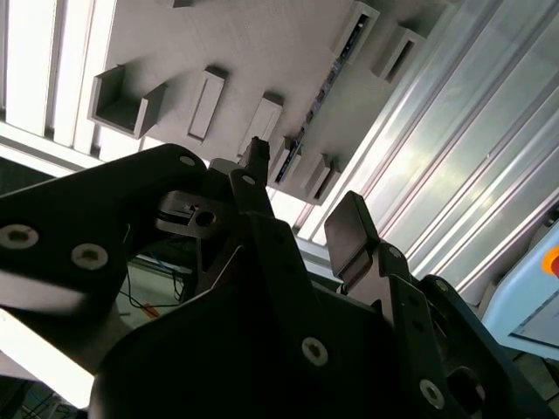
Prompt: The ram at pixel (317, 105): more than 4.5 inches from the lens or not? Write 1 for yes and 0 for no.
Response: 1

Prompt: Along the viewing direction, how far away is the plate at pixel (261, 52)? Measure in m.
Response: ~0.252 meters

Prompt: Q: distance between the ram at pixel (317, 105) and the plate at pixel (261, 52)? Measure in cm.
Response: ~5.6 centimeters

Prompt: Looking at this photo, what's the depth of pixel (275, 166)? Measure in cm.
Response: ~27.8 centimeters

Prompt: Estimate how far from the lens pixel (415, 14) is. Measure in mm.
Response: ~236 millimeters

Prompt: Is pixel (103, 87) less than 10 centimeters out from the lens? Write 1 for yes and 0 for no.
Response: 0

